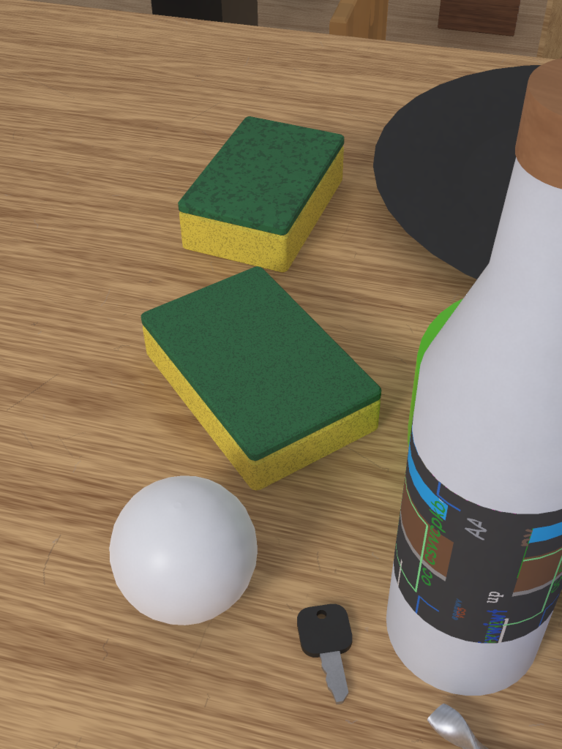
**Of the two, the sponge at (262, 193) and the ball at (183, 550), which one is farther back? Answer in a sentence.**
That would be the sponge.

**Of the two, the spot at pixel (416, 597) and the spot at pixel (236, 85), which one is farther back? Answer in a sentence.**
That would be the spot at pixel (236, 85).

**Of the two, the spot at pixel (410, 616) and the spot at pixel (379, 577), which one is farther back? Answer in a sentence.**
That would be the spot at pixel (379, 577).

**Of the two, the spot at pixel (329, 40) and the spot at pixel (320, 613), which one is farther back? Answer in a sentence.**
That would be the spot at pixel (329, 40).

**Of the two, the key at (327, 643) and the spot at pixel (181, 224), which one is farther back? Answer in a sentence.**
That would be the spot at pixel (181, 224).

